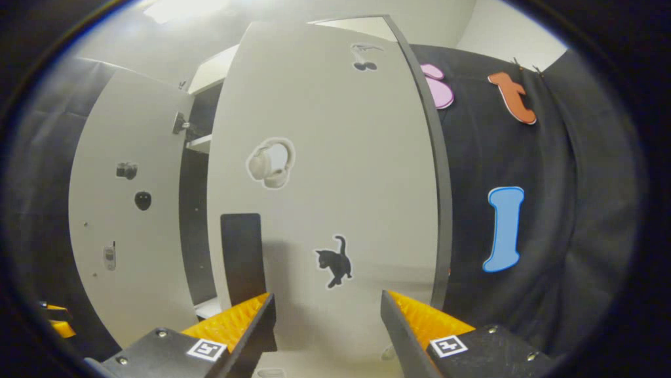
Let me know the depth of the point at (474, 296). Use inches. Digits only.
Answer: 19.9
Find which of the point at (464, 342) and the point at (472, 278) lies farther from the camera.
Answer: point at (472, 278)
How far away does the point at (391, 126) sit from the point where this was shot? Use inches. Digits only.
Answer: 8.9
How far from the point at (464, 342) is the point at (167, 230)? Use inches. Digits only.
Answer: 19.2
